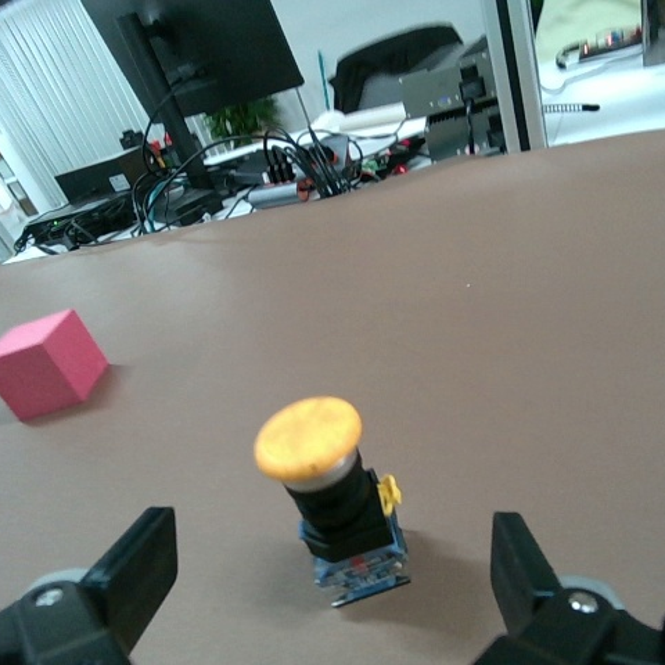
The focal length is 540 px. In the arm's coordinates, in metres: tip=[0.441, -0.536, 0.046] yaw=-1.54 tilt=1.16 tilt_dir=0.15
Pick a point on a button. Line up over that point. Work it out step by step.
Button: pixel (330, 499)
Where the gripper would land: (386, 642)
Gap right in the image ~ -0.003 m
Gap up in the image ~ 0.020 m
Image right, in the arm's axes = (cos(yaw), sin(yaw)) = (cos(-1.54), sin(-1.54)) = (0.031, -1.000)
Image up, in the arm's axes = (-sin(yaw), cos(yaw)) = (1.000, 0.031)
Move = gap right * image right + gap up * image up = -0.003 * (0.031, -1.000) + 0.020 * (1.000, 0.031) = (0.020, 0.004) m
New position = tip + move = (0.441, -0.536) + (0.020, 0.004) = (0.461, -0.532) m
Length of the move = sqrt(0.020**2 + 0.004**2) = 0.02040 m
Lined up to begin with (within 0.02 m)? 0.02040 >= 0.02, so no
